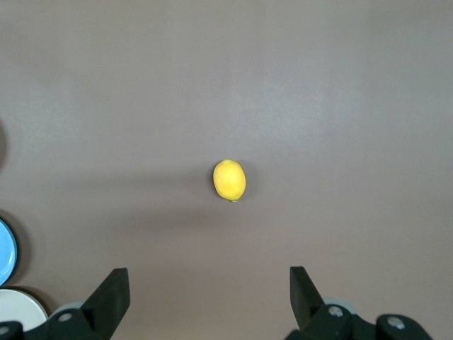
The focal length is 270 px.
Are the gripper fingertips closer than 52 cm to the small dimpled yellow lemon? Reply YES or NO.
YES
